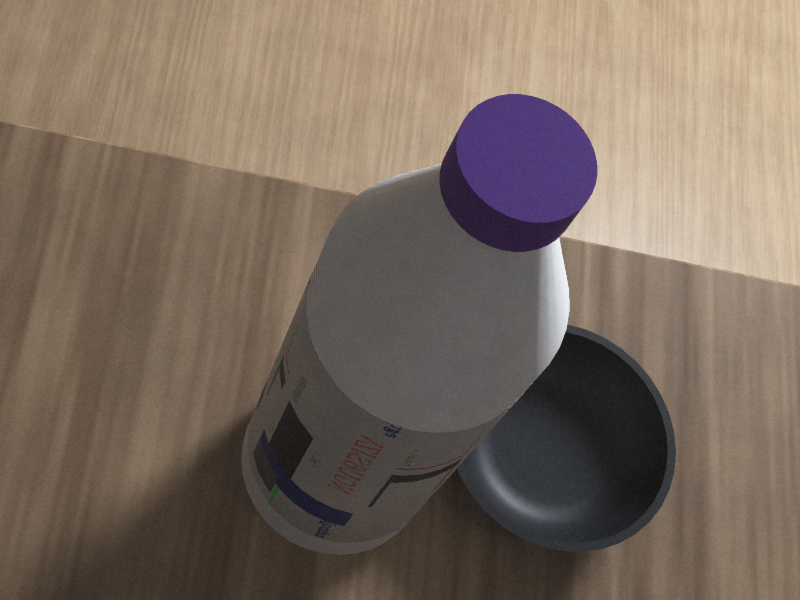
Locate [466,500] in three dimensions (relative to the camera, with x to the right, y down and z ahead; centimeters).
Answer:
(2.2, 6.7, 45.8)

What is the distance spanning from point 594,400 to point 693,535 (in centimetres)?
5.7

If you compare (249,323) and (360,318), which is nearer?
(360,318)

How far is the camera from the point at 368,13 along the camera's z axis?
1.474 meters

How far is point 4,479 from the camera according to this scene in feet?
1.391

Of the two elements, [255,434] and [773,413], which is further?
[773,413]

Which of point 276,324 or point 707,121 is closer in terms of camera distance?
point 276,324

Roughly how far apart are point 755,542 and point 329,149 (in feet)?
3.163

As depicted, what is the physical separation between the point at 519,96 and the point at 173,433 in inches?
8.09

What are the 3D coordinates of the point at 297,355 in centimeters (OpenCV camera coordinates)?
(-2.6, 1.4, 35.2)

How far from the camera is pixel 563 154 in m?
0.280

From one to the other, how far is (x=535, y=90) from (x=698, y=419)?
1.030 meters

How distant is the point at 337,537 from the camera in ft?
1.381

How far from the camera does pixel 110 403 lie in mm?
442

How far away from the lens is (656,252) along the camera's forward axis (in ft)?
4.705

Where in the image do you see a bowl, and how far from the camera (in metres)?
(578,451), 0.471 metres

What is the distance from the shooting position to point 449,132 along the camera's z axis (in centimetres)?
143.5

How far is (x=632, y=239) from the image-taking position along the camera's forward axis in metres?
1.434
